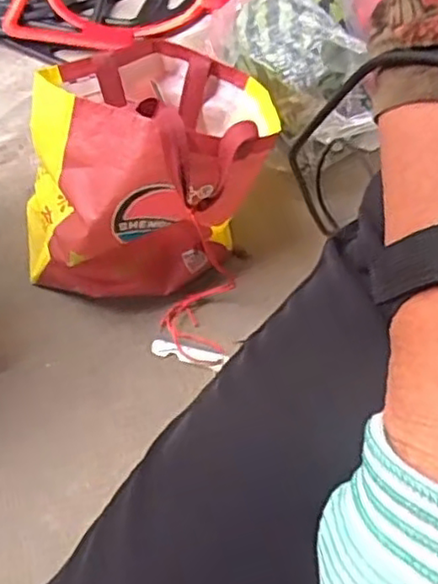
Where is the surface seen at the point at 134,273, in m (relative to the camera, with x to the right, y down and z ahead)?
(-0.095, -0.021, 0.741)

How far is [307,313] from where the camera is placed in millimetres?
318

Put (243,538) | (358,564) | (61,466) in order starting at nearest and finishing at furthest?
(358,564)
(243,538)
(61,466)

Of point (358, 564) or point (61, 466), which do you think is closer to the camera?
point (358, 564)

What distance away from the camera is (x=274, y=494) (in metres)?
0.277

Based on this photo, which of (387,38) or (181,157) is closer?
(387,38)

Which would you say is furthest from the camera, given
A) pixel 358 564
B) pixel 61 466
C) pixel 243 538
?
pixel 61 466

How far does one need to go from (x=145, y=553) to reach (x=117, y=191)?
0.428 metres

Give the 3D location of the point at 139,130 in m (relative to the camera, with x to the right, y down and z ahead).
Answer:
(-0.076, -0.154, 0.621)

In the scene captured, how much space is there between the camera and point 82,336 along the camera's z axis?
768 millimetres

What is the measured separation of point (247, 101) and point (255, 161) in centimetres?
13.3

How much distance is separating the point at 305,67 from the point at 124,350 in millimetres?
375

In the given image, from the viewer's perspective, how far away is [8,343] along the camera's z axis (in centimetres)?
75.8

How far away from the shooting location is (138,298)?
30.27 inches

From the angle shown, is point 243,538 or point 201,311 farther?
point 201,311

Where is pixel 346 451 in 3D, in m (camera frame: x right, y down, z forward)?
(0.051, 0.063, 0.278)

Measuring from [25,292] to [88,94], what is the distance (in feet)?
0.809

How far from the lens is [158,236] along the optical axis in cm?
73.7

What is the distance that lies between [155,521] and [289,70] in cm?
58.1

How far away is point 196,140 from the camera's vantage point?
0.625 meters

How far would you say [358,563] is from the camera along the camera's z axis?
0.240m

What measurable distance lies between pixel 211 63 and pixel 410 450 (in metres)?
0.603

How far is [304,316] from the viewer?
31.7 centimetres
